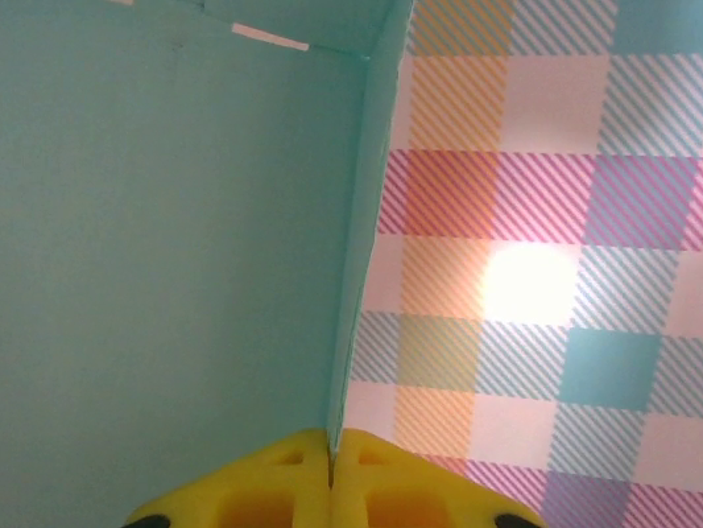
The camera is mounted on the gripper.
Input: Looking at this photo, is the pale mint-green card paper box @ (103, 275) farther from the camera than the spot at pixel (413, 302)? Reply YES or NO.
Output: NO
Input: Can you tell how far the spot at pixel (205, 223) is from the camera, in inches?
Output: Approximately 5.0 in.
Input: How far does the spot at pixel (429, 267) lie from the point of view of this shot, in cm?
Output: Close to 55.3 cm.
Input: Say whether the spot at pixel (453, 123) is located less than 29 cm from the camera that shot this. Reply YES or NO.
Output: NO
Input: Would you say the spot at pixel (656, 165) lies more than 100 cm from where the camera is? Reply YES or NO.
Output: NO
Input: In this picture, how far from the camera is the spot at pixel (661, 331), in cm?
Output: Roughly 53.5 cm from the viewpoint.
